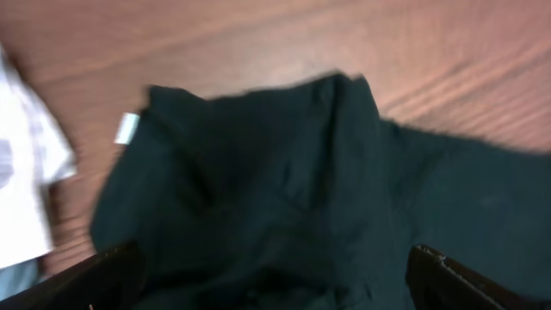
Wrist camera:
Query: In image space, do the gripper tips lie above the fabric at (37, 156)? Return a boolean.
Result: False.
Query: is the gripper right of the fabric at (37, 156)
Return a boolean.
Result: True
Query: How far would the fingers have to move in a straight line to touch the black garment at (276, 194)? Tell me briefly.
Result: Estimated at 0.133 metres.
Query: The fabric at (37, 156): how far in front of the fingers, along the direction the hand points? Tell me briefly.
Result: 0.108 metres in the pointing direction.
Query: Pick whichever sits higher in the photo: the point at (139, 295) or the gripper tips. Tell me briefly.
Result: The gripper tips are higher in the photo.
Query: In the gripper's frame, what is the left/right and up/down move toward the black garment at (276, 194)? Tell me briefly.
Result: The gripper should go 0.001 metres right and 0.057 metres down.
